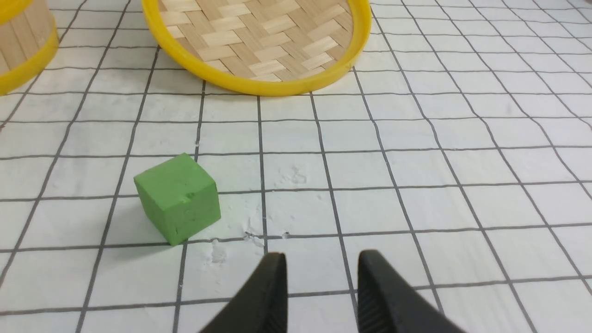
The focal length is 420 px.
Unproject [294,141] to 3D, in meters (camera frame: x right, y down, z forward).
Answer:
(-0.008, -0.025, 0.329)

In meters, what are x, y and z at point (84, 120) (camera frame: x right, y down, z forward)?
(-0.172, -0.042, 0.330)

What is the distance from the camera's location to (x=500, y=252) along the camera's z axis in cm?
26.4

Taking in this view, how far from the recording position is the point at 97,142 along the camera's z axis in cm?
31.2

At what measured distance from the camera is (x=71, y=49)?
0.405 meters

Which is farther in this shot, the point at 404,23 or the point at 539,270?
the point at 404,23

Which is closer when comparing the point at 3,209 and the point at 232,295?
the point at 232,295

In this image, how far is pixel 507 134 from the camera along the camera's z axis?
1.157 ft

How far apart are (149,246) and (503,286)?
20.9cm

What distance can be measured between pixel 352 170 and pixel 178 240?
132mm

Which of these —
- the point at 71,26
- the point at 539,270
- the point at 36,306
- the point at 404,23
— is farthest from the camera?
the point at 404,23

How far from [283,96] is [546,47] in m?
0.318

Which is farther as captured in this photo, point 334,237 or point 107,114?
point 107,114

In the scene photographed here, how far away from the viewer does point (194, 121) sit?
13.34 inches

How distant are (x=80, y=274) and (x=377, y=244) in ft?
0.565

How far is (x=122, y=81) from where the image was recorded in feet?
1.220

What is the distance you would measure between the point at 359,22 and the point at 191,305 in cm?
31.4

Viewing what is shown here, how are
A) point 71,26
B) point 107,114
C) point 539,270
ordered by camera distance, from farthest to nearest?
point 71,26, point 107,114, point 539,270

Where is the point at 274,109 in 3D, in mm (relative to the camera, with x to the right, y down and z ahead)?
(-26, -55, 358)

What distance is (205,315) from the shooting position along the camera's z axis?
0.222m

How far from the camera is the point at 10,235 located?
24.9 cm

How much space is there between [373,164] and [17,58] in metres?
0.304

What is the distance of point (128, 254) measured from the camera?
245 mm
